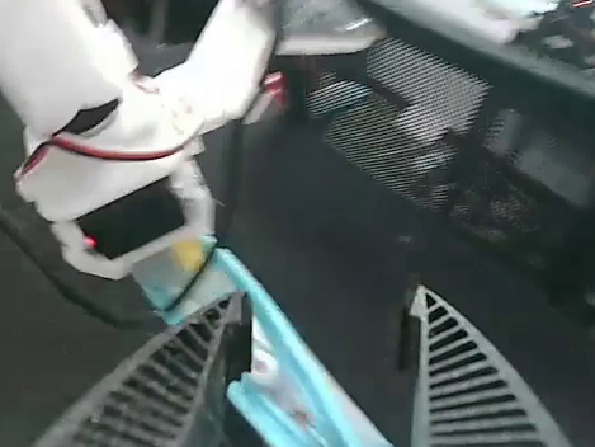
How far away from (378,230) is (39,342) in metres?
0.310

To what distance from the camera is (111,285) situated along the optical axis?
42.4 centimetres

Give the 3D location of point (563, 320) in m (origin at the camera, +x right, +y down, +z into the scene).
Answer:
(0.234, 0.085, 0.511)

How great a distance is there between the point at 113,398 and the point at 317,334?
350 millimetres

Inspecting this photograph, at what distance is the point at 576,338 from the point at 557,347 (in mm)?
26

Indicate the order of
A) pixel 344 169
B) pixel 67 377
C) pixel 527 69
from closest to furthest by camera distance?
1. pixel 67 377
2. pixel 527 69
3. pixel 344 169

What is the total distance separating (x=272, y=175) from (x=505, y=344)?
270mm

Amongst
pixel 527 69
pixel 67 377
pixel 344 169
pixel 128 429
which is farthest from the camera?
pixel 344 169

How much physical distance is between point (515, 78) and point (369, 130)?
18.4cm

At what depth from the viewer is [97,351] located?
1.249ft

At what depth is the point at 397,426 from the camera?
390mm

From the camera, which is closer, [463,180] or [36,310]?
[36,310]

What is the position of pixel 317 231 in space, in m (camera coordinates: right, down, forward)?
(0.019, 0.008, 0.533)

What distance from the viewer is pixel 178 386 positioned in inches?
3.90

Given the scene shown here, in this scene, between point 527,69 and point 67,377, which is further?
point 527,69

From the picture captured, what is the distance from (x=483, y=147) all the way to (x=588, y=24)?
84.7cm

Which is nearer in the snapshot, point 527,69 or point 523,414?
point 523,414

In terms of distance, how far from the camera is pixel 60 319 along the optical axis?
39.3 centimetres

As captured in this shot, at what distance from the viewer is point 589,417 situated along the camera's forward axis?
432 millimetres

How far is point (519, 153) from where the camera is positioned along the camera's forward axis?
530 millimetres

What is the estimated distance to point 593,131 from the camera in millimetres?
474

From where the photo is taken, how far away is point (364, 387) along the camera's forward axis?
408 mm

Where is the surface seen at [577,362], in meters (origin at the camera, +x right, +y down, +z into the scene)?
(0.228, 0.113, 0.474)
